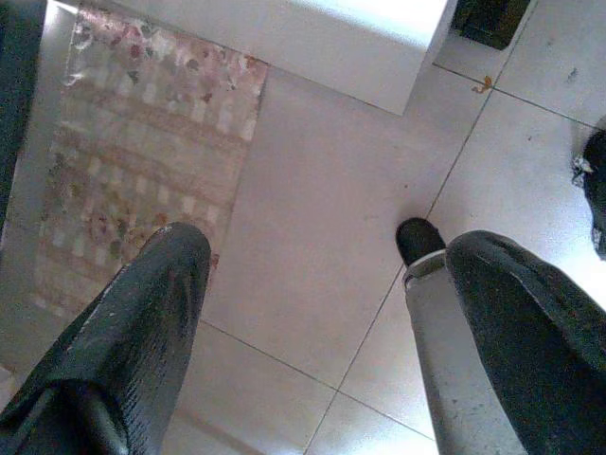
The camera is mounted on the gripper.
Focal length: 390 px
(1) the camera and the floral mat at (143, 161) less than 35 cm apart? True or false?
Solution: false
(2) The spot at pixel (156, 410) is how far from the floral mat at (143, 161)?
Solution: ~71.5 cm
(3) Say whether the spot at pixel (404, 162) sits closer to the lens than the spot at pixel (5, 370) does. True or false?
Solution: true
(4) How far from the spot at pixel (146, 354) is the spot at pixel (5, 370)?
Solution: 109.6 cm
